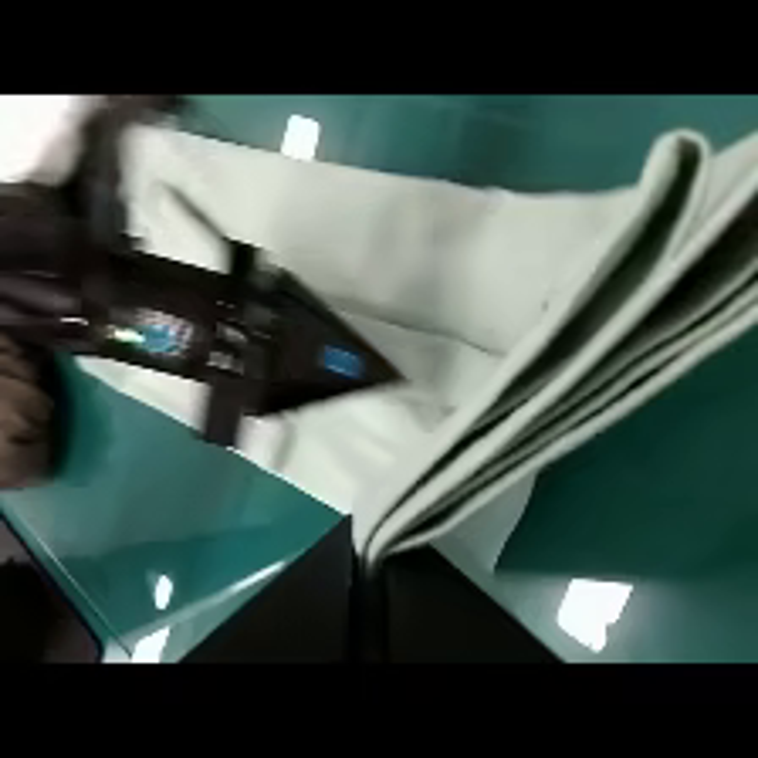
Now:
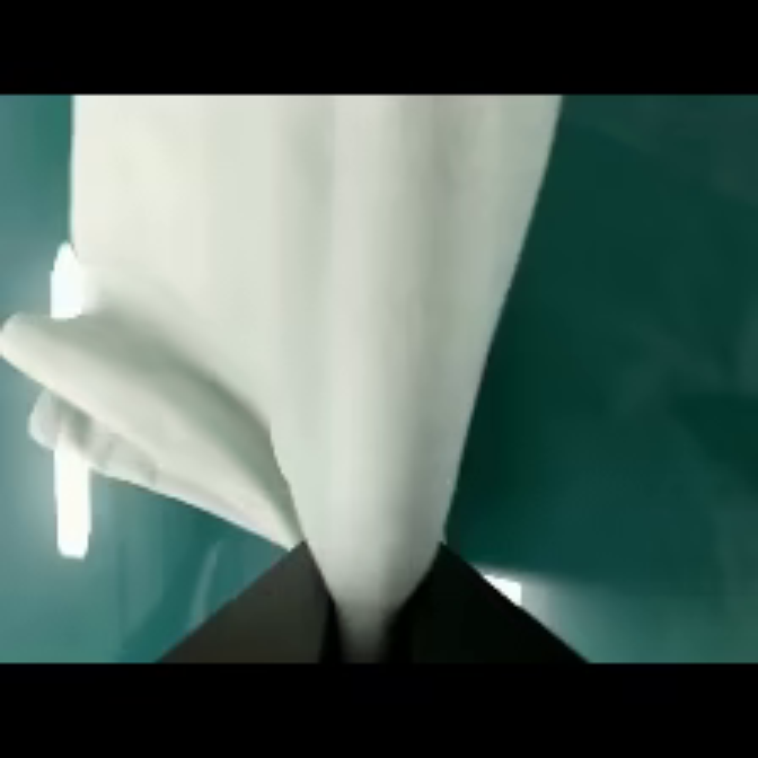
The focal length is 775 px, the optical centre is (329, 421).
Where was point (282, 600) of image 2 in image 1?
on the gripper
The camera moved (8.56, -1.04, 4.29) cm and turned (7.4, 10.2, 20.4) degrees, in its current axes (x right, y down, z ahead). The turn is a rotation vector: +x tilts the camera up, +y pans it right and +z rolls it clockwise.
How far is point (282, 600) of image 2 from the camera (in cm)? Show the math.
Match in image 1: it moves with the camera, so can't triangulate
Depth: about 12.3 cm
